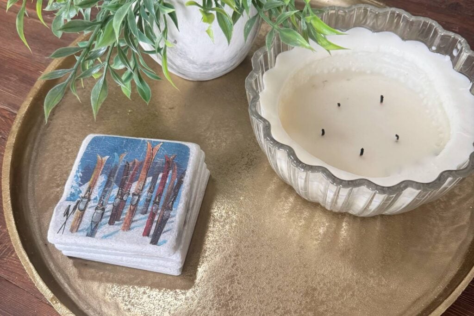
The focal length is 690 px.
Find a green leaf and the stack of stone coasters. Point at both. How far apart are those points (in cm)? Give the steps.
Green leaf: at (98, 95), depth: about 43.8 cm
Stack of stone coasters: at (132, 202), depth: about 46.7 cm
Offset across the image: about 7.3 cm
Depth offset = 46.7 - 43.8 = 2.9 cm
Straight-line distance = sqrt(offset across the image^2 + depth offset^2) = sqrt(7.3^2 + 2.9^2) = 7.9 cm
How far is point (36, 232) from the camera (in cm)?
49.2
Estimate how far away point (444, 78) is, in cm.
47.6
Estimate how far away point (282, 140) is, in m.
0.440
